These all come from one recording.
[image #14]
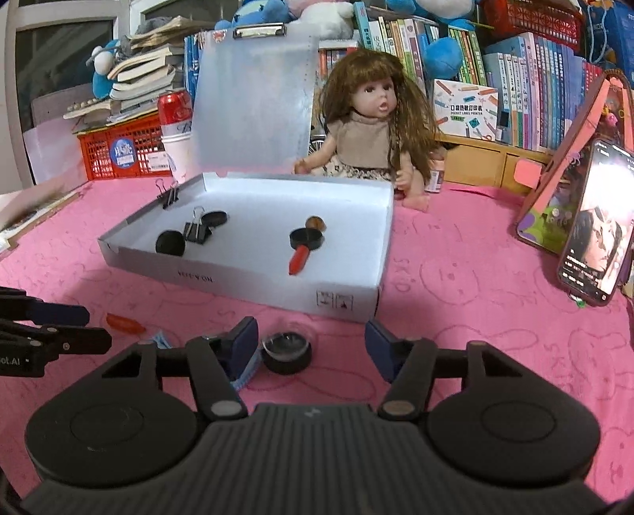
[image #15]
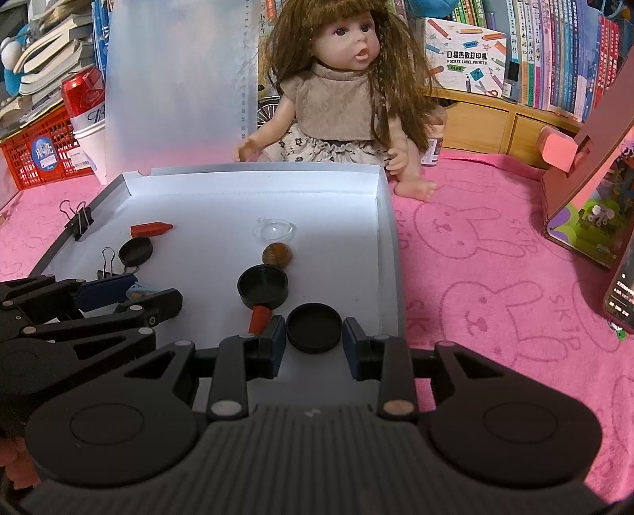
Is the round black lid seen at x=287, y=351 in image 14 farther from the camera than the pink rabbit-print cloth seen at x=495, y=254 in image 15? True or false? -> false
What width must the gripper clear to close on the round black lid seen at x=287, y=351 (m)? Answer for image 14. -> 0.033
